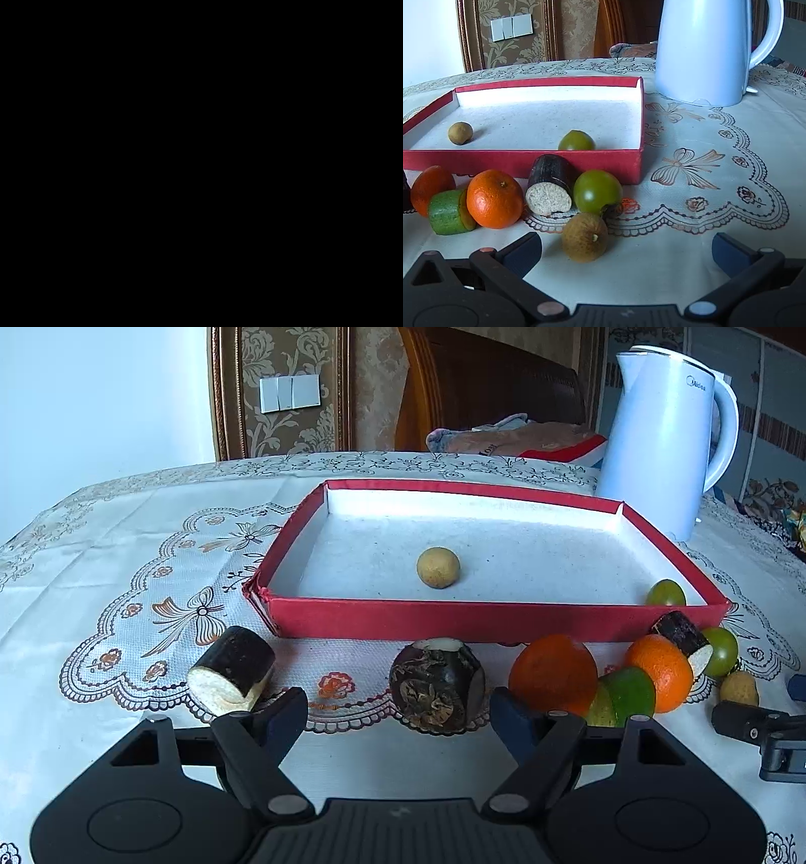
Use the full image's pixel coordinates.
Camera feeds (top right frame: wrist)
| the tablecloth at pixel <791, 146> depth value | 9.9 inches. |
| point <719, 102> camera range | 13.9 inches. |
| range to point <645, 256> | 6.1 inches. |
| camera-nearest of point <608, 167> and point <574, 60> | Point <608, 167>. |
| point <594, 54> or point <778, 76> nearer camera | Point <778, 76>. |
